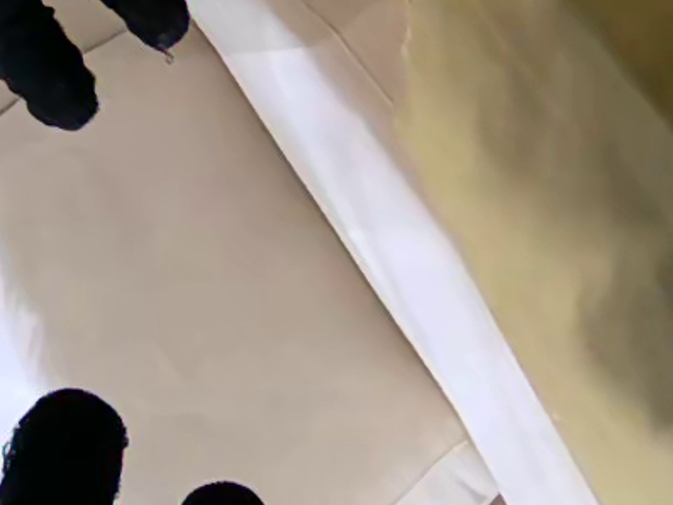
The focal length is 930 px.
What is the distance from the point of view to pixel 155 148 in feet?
1.888

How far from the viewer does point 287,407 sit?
0.517 m

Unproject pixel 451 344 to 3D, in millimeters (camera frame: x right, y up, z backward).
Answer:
(55, -46, -504)

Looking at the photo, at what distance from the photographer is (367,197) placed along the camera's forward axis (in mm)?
534

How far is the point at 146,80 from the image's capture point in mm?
599

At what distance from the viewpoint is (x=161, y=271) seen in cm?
54.2

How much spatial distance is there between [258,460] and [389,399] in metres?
0.077

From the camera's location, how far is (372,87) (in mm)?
552

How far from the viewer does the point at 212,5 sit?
0.619 m

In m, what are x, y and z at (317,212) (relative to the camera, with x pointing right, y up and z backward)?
(-0.014, 0.024, -0.561)

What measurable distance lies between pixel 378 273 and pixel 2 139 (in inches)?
10.11

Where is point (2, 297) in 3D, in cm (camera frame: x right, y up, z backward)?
(-20.1, -2.8, -53.5)

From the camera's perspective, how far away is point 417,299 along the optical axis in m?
0.517

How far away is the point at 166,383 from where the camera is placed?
517 millimetres
